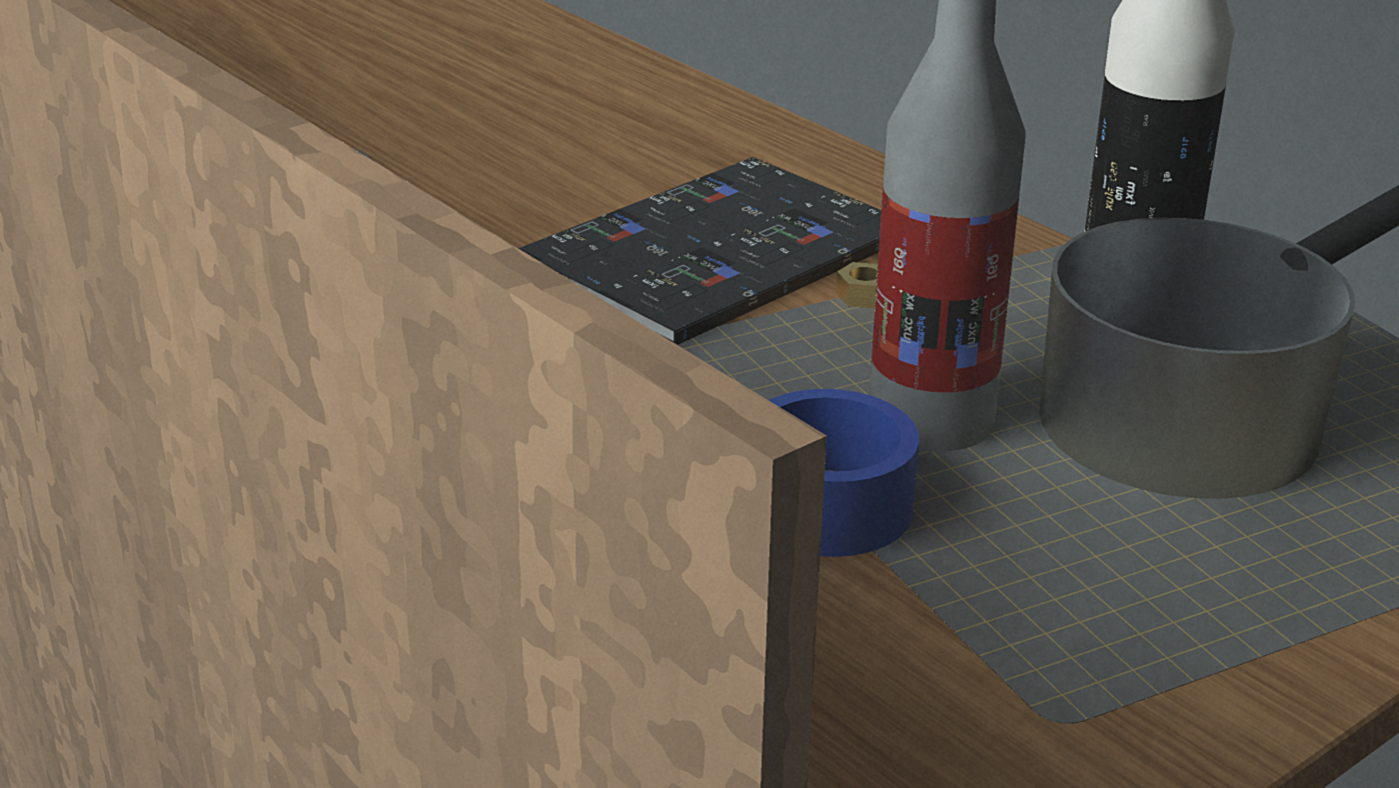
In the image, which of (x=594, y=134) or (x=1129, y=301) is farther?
(x=594, y=134)

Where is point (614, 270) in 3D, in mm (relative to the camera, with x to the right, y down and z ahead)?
(-58, -83, 1276)

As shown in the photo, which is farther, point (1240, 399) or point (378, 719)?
point (1240, 399)

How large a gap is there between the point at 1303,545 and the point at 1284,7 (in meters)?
2.912

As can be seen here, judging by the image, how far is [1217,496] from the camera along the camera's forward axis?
1064mm

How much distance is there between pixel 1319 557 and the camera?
1017 millimetres

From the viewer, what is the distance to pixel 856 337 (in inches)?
48.09

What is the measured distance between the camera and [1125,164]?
47.68 inches

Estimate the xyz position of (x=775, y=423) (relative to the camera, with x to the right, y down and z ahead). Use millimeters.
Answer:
(21, 8, 532)

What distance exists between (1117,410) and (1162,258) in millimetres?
155

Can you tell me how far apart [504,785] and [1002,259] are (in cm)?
46.9

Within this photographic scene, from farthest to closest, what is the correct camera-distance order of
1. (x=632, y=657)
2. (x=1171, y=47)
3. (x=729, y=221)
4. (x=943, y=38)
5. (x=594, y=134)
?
(x=594, y=134) → (x=729, y=221) → (x=1171, y=47) → (x=943, y=38) → (x=632, y=657)

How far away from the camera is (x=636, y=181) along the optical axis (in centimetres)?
142.8

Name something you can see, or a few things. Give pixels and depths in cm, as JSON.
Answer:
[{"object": "book", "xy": [713, 247], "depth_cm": 130.8}]

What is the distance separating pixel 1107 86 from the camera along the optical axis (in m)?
1.208

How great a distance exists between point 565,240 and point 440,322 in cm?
67.8

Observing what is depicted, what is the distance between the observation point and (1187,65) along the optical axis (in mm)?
1167

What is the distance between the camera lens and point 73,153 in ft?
2.854
